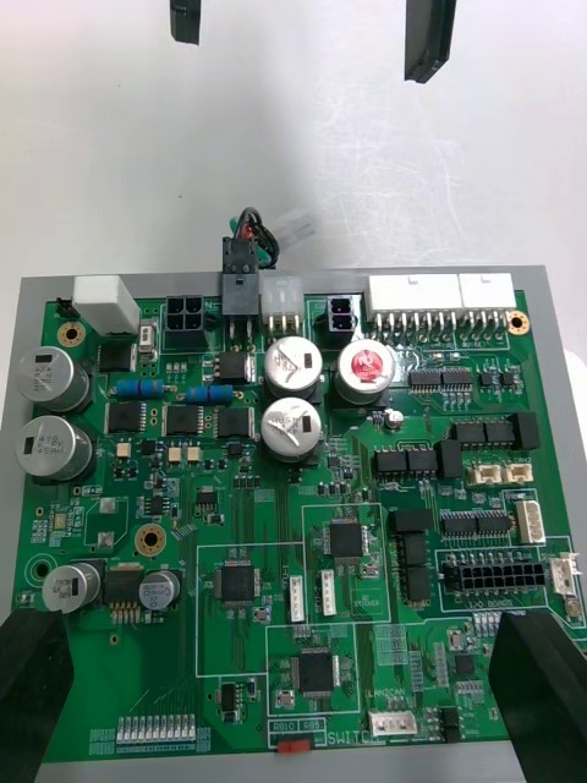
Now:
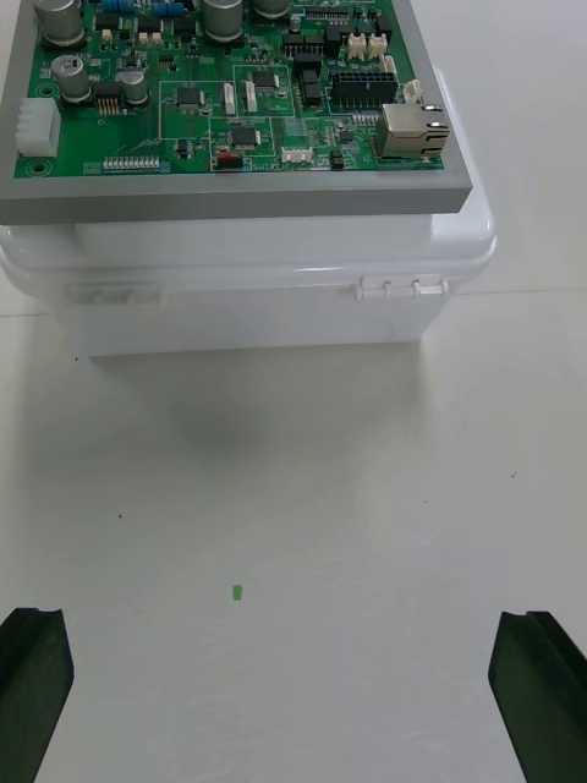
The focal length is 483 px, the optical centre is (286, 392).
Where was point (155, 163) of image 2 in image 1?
[190, 731]
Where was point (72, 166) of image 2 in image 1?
[75, 739]
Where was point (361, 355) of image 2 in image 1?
hidden
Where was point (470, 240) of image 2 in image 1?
out of view
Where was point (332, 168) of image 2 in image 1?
[442, 736]
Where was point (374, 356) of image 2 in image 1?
hidden
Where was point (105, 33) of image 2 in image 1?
[121, 448]
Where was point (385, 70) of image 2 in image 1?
[528, 532]
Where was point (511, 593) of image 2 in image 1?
out of view
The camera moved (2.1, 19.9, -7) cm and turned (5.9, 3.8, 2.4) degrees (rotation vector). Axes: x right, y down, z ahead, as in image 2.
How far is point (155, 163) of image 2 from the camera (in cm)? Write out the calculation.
Match in image 1: (190, 731)
Lens distortion: small
Corrected for the turn = (190, 731) rotated by (-5.9, -3.8, -2.4) degrees = (163, 823)
Disparity in y = 823 - 163 = 660 px
Pixels from centre = 823 - 392 = 431 px
Depth = (focal length · move down - pixels from centre · move ahead) / disparity = (483 · 19.9 - 431 · (-7)) / 660 = (9611.7 - (-3017)) / 660 = 12628.7 / 660 = 19.1 cm
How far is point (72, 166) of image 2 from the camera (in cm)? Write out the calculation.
Match in image 1: (75, 739)
Lens distortion: small
Corrected for the turn = (75, 739) rotated by (-5.9, -3.8, -2.4) degrees = (33, 845)
Disparity in y = 845 - 166 = 679 px
Pixels from centre = 845 - 392 = 453 px
Depth = (focal length · move down - pixels from centre · move ahead) / disparity = (483 · 19.9 - 453 · (-7)) / 679 = (9611.7 - (-3171)) / 679 = 12782.7 / 679 = 18.8 cm
